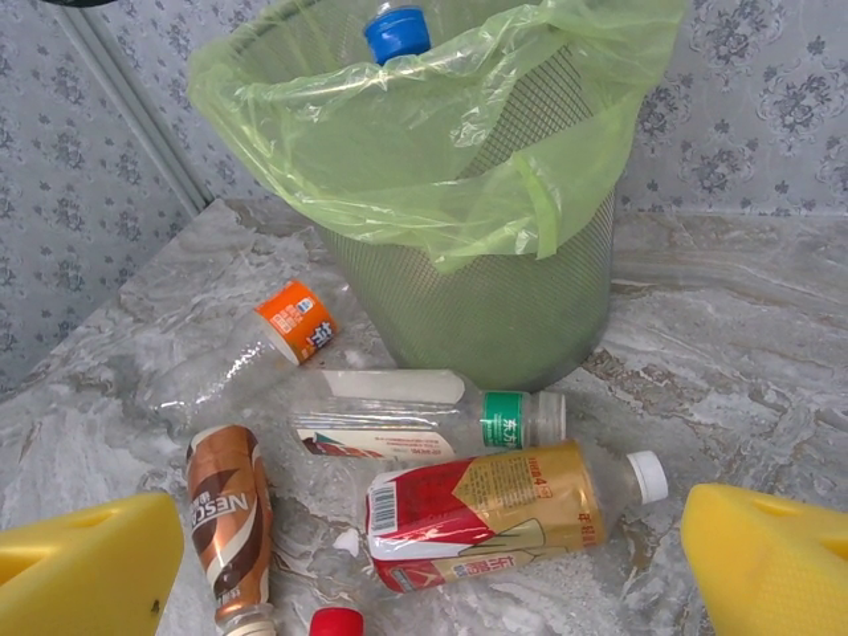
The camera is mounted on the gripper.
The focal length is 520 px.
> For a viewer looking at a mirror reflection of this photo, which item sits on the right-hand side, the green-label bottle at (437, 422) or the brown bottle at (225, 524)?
the brown bottle
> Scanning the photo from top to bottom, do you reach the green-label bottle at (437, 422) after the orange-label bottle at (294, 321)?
yes
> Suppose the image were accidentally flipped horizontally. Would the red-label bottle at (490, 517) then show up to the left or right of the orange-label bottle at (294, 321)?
left
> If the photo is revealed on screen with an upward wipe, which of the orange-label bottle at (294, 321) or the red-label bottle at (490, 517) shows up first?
the red-label bottle
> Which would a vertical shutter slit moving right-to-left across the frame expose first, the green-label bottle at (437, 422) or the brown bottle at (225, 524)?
the green-label bottle
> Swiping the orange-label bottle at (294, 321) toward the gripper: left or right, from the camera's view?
right
